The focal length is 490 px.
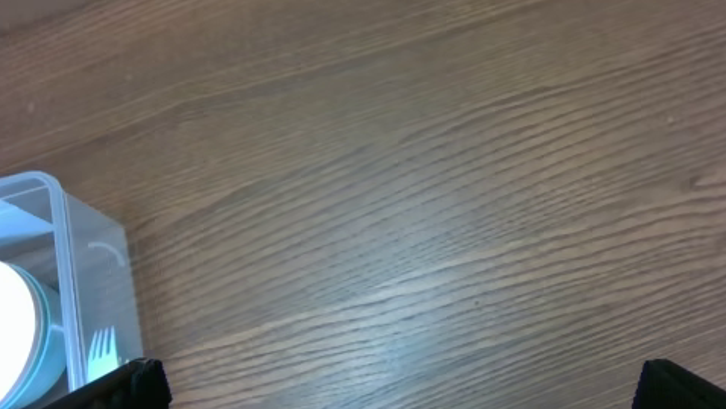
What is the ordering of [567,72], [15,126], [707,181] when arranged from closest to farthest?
[707,181]
[567,72]
[15,126]

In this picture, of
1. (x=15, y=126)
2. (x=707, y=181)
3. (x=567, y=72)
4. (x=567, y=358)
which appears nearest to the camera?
(x=567, y=358)

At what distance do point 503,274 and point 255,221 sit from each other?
210 mm

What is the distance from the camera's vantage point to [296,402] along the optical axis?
0.375m

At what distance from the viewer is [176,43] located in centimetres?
49.7

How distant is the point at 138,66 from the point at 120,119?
0.058 metres

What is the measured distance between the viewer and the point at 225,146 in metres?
0.453

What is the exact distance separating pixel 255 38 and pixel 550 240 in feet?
1.088

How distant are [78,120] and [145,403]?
0.471 m

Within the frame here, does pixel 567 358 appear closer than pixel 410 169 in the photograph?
Yes

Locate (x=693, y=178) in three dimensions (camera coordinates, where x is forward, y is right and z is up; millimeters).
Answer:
(381, 268, 21)

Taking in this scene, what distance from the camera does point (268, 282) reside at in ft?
1.338

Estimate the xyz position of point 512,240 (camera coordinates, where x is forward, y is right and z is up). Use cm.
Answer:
(38.8, 12.0, -2.9)

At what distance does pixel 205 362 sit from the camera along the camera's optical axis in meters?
0.395

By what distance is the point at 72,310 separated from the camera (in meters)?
0.320

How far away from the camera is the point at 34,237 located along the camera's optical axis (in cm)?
42.3

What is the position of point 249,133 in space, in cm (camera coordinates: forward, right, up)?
(45.4, -10.1, 6.4)

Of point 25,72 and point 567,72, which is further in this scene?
point 25,72

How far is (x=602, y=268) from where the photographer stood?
37.1cm

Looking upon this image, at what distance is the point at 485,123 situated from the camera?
16.65 inches

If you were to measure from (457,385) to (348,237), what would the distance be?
143 mm

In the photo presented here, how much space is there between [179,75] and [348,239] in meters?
0.236

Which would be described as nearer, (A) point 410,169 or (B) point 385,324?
(B) point 385,324
